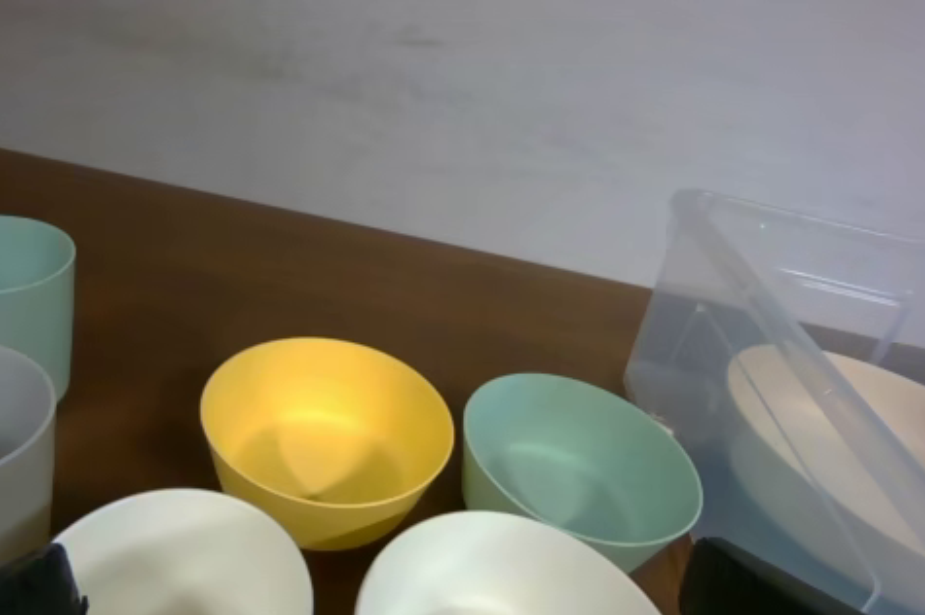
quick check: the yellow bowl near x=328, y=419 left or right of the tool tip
left

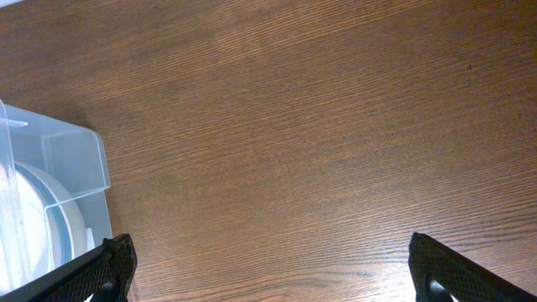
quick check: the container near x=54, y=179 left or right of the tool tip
left

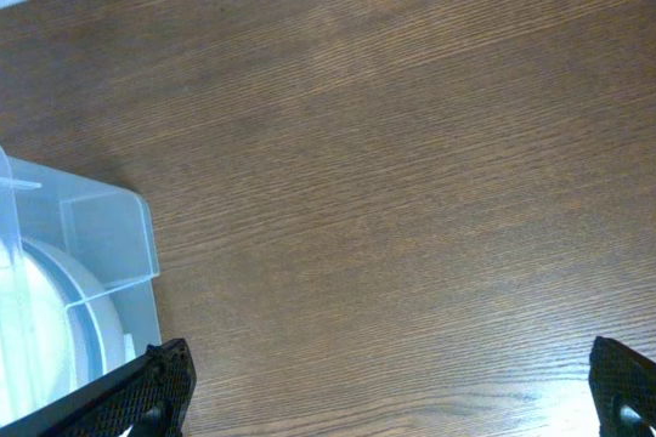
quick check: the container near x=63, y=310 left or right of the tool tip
left

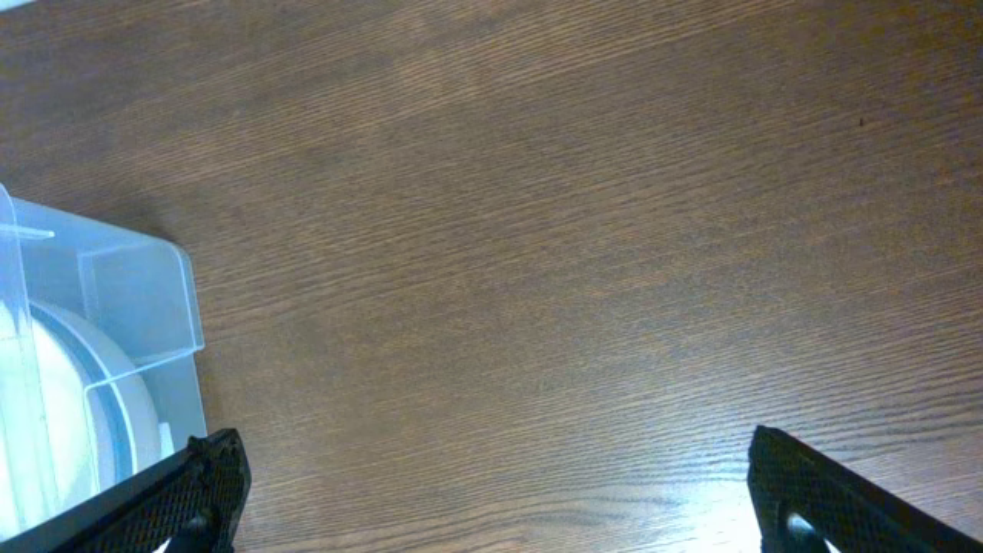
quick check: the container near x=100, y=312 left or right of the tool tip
left

